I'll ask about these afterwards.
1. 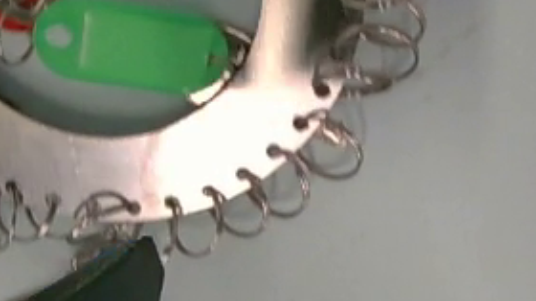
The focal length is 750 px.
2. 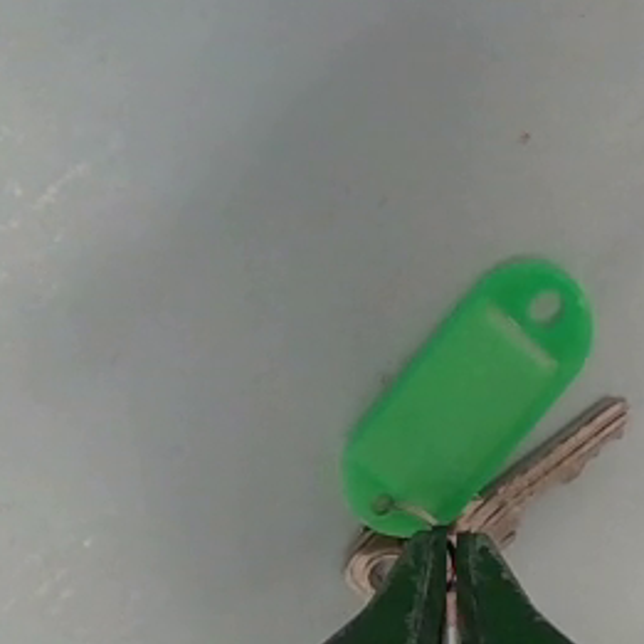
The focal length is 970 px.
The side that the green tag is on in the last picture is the right.
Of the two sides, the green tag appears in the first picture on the left.
